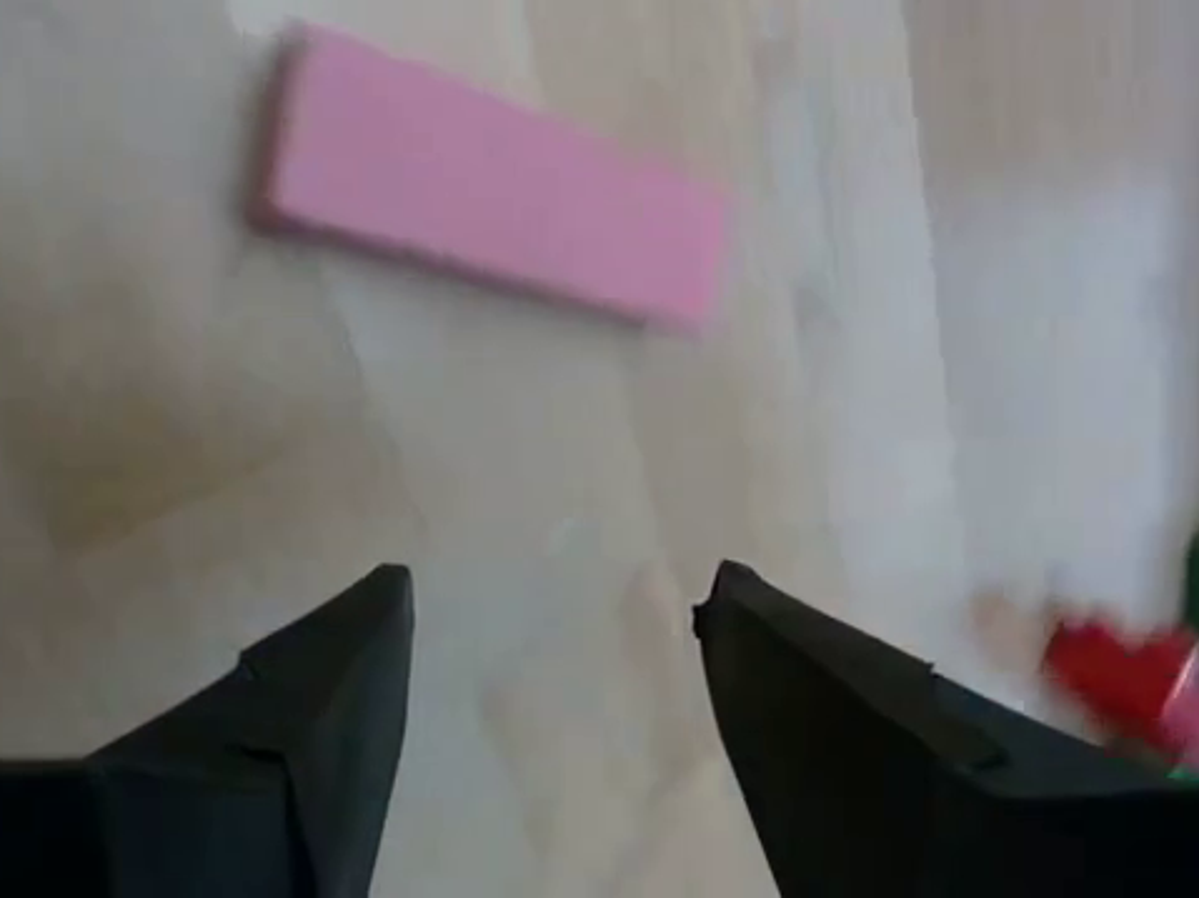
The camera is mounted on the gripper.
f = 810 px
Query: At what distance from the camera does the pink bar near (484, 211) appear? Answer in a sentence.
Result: The z-distance from the camera to the pink bar near (484, 211) is 4.9 inches.
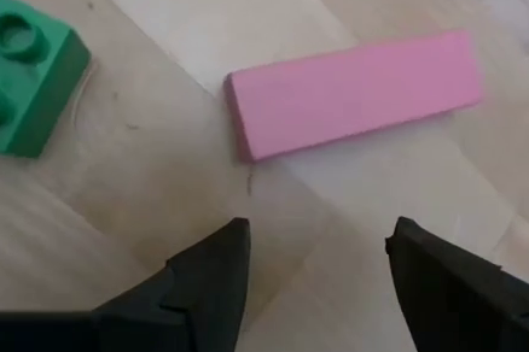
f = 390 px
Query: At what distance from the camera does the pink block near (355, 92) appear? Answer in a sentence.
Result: The z-distance from the camera to the pink block near (355, 92) is 4.3 inches.
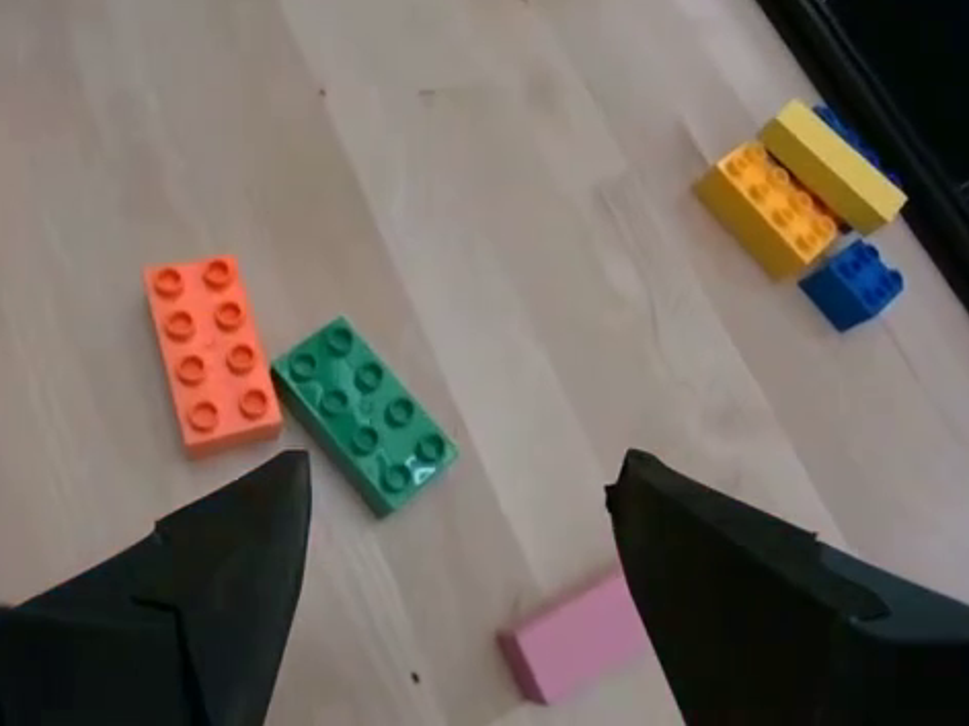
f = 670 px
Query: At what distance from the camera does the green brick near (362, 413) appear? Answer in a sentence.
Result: The z-distance from the camera to the green brick near (362, 413) is 8.8 inches.
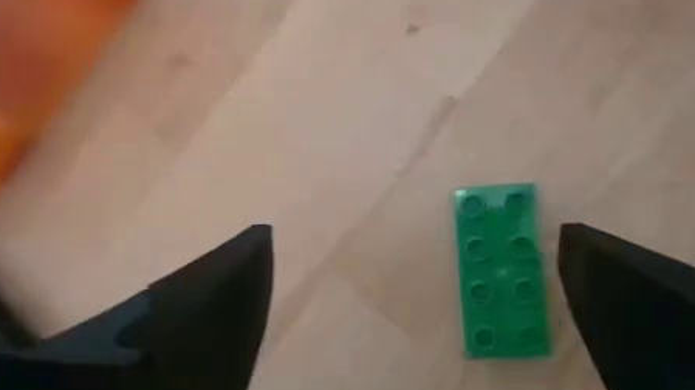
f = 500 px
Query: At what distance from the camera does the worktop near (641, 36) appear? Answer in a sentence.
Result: The z-distance from the camera to the worktop near (641, 36) is 8.1 inches.
